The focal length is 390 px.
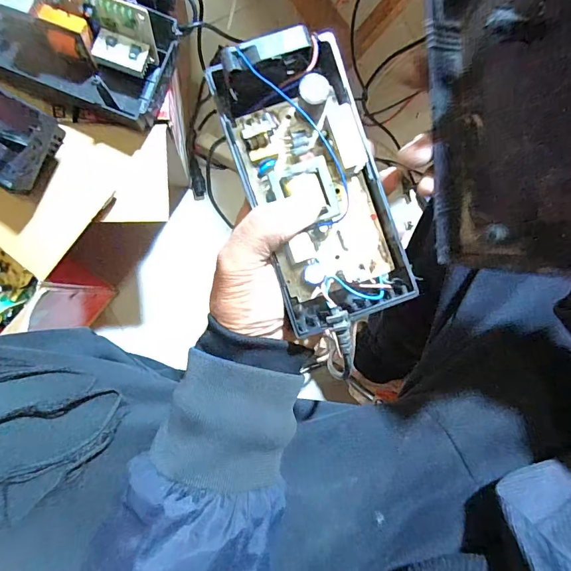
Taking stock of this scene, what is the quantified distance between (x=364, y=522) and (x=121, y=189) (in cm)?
42.4

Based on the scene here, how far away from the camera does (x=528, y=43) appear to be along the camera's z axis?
20.1 cm

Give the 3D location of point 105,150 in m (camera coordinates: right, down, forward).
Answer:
(-0.210, -0.158, 0.461)

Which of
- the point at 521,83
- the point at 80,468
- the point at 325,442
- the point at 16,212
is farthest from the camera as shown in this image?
the point at 16,212

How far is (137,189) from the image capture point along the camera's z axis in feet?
1.556

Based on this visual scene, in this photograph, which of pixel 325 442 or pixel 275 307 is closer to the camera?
pixel 275 307

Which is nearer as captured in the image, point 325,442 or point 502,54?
point 502,54

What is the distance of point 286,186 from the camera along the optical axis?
0.770 feet

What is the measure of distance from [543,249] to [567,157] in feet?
0.161

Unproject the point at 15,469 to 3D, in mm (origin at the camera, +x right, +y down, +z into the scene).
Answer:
(-155, 106, 226)

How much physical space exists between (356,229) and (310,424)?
0.164 meters

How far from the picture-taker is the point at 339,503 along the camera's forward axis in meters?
0.296

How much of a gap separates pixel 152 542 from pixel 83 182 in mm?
393

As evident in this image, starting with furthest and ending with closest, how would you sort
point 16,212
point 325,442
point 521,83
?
point 16,212 → point 325,442 → point 521,83

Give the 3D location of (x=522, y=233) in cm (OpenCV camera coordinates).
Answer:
(13.6, -3.0, 22.6)

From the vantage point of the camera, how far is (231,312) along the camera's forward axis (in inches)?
8.99

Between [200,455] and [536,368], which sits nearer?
[200,455]

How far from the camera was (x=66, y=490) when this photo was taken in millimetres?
236

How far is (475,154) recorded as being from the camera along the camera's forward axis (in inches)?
9.31

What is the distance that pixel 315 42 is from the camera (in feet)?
0.797

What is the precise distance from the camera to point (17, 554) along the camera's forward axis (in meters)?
0.229

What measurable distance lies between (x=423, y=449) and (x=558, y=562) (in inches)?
3.97

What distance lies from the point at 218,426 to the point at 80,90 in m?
0.440
